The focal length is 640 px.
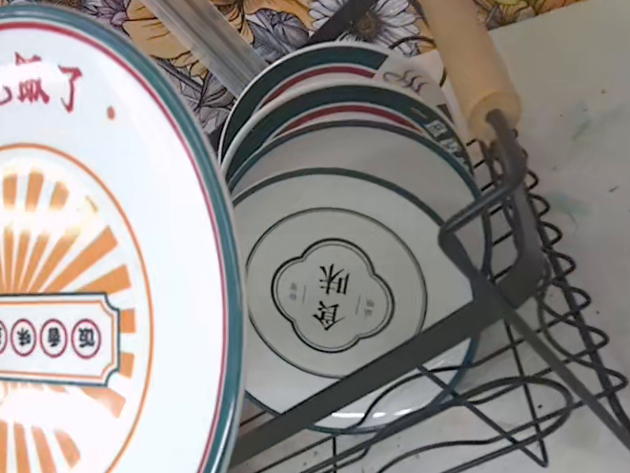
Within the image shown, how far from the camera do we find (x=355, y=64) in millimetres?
468

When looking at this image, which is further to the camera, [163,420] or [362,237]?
[362,237]

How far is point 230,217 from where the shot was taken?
0.157m

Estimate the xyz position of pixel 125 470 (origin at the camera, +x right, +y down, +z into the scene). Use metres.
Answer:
(-0.054, 0.062, 0.167)

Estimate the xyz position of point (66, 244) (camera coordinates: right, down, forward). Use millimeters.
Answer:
(-75, 3, 183)

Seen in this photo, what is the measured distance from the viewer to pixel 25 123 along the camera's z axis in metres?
0.189

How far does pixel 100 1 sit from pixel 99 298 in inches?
26.24

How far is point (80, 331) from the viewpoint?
0.179m

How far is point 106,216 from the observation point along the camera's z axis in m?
0.177

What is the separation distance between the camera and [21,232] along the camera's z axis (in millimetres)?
190

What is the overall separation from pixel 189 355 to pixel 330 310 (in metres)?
0.263

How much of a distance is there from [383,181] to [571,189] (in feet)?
0.537

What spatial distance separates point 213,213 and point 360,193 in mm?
227

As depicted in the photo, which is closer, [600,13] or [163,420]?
[163,420]

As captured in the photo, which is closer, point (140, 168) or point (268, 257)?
point (140, 168)

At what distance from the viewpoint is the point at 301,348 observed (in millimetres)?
435

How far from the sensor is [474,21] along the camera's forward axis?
0.278m
